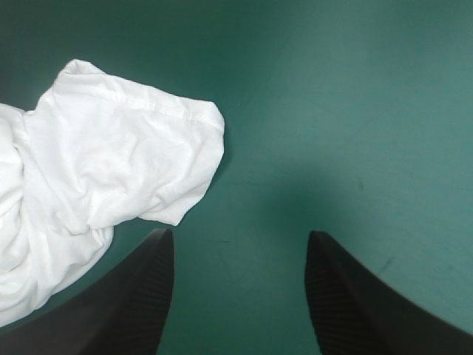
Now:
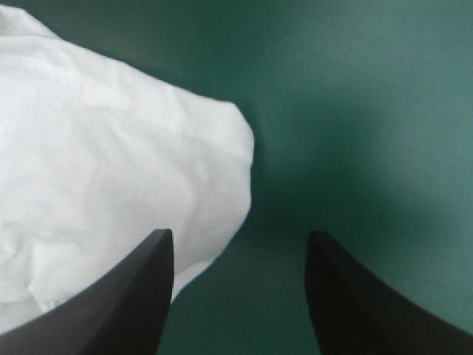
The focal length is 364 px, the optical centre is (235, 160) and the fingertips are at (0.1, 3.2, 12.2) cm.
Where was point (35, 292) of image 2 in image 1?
[92, 223]
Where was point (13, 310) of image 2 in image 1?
[76, 238]
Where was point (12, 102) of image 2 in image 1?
[81, 113]
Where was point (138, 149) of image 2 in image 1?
[160, 128]
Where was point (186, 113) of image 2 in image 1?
[187, 108]
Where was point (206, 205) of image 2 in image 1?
[200, 154]
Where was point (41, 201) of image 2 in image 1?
[102, 161]
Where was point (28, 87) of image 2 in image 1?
[91, 104]
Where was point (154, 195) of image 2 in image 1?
[171, 151]
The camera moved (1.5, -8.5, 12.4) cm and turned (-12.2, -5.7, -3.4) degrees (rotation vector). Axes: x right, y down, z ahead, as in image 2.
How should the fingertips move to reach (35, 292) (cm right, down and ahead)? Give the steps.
In image 1: (92, 223)
Lens distortion: small
Corrected for the turn = (92, 223) rotated by (12.2, 5.7, 3.4) degrees = (133, 137)
Disparity in y = 137 - 292 = -155 px
Pixels from centre = 137 - 160 = -23 px
Depth = (focal length * move down - pixels from centre * move ahead) / disparity = (364 * (-8.5) - (-23) * 12.4) / (-155) = (-3094 - (-285.2)) / (-155) = -2808.8 / (-155) = 18.1 cm
Right of the camera: about -9.8 cm
Down from the camera: about 6.5 cm
Offset = (right, down, depth) - fingertips = (-9.8, 6.5, 18.1) - (0.1, 3.2, 12.2) = (-9.9, 3.3, 5.9) cm
Would closing now pinch that exact spot? no
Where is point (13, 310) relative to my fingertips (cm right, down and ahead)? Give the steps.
In image 1: (76, 238)
Lens distortion: small
Corrected for the turn = (76, 238) rotated by (12.2, 5.7, 3.4) degrees = (118, 150)
Disparity in y = 150 - 310 = -160 px
Pixels from centre = 150 - 160 = -10 px
Depth = (focal length * move down - pixels from centre * move ahead) / disparity = (364 * (-8.5) - (-10) * 12.4) / (-160) = (-3094 - (-124)) / (-160) = -2970 / (-160) = 18.6 cm
Right of the camera: about -11.2 cm
Down from the camera: about 7.6 cm
Offset = (right, down, depth) - fingertips = (-11.2, 7.6, 18.6) - (0.1, 3.2, 12.2) = (-11.3, 4.4, 6.4) cm
Would closing now pinch that exact spot? no
